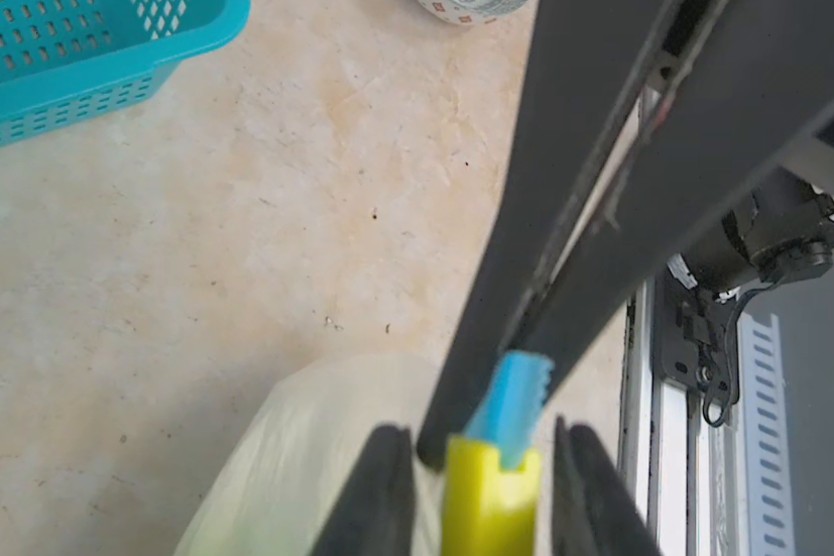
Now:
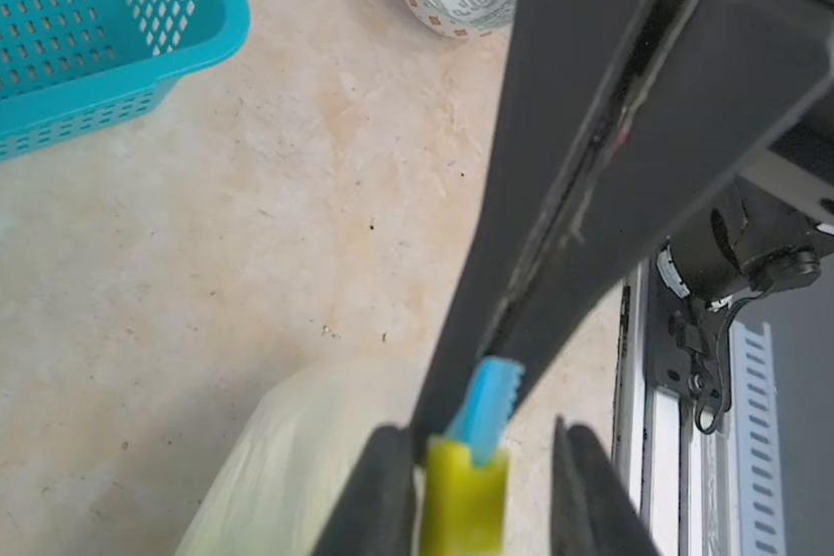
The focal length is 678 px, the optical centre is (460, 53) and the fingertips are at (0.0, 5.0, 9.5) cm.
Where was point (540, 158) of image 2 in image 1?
[569, 138]
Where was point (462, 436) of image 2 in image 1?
[486, 436]
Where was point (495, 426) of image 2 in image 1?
[524, 424]
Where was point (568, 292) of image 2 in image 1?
[600, 281]
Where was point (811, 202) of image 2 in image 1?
out of view
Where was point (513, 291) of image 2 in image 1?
[539, 280]
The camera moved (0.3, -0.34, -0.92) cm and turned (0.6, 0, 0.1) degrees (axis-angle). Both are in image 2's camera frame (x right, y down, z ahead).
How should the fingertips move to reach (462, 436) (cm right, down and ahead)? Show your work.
Match in image 1: (486, 436)
Lens distortion: small
Corrected for the turn = (486, 436) rotated by (-0.6, 0, -0.1) degrees = (487, 445)
Parallax in x = 487 - 462 = 25 px
Pixels from centre = 487 - 460 = 27 px
Depth = (focal length * move right - pixels from centre * move ahead) / parallax = (678 * 0.3 - 27 * (-0.92)) / 25 = (203.4 - (-24.84)) / 25 = 228.24 / 25 = 9.1 cm
Right of the camera ≈ 0.0 cm
Down from the camera ≈ 4.8 cm
Offset = (right, down, depth) - fingertips = (0.0, 4.8, 9.1) - (0.0, 5.0, 9.5) = (0.0, -0.2, -0.4) cm
Would closing now pinch that exact spot? yes
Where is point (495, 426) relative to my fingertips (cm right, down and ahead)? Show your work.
Match in image 1: (524, 424)
Lens distortion: small
Corrected for the turn = (524, 424) rotated by (-0.6, 0, -0.1) degrees = (525, 433)
Parallax in x = 525 - 495 = 30 px
Pixels from centre = 525 - 460 = 65 px
Depth = (focal length * move right - pixels from centre * move ahead) / parallax = (678 * 0.3 - 65 * (-0.92)) / 30 = (203.4 - (-59.8)) / 30 = 263.2 / 30 = 8.8 cm
Right of the camera ≈ 0.4 cm
Down from the camera ≈ 4.5 cm
Offset = (right, down, depth) - fingertips = (0.4, 4.5, 8.8) - (0.0, 5.0, 9.5) = (0.4, -0.5, -0.7) cm
Would closing now pinch that exact spot? yes
